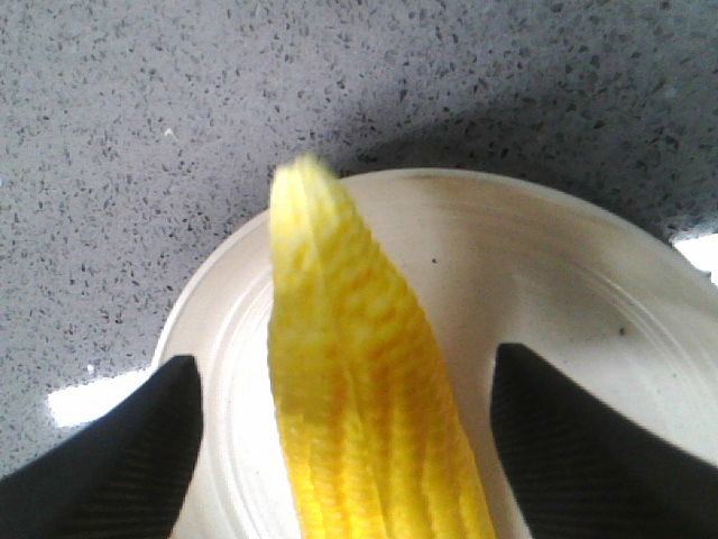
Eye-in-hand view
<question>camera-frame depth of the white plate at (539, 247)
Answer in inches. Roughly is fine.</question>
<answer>6 inches</answer>
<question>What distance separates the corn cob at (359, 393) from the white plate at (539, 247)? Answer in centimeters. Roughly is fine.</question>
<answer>6 centimeters</answer>
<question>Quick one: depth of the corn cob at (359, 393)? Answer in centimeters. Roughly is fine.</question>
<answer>13 centimeters</answer>
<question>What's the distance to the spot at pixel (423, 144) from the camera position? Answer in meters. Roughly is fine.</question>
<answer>0.17 meters</answer>
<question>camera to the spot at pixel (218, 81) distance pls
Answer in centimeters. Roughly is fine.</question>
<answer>20 centimeters</answer>
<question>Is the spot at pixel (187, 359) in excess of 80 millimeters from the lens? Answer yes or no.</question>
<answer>yes</answer>
